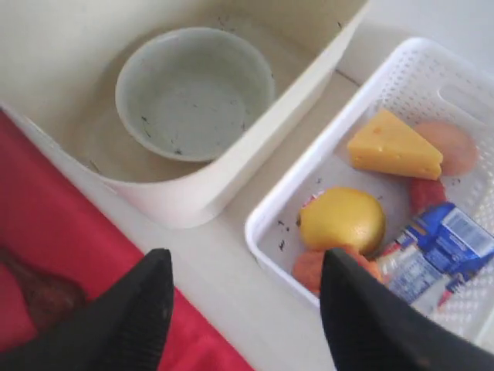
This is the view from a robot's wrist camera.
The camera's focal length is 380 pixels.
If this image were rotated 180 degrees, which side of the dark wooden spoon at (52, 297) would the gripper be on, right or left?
left
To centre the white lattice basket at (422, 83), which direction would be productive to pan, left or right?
right
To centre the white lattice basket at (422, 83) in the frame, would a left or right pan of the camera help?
right
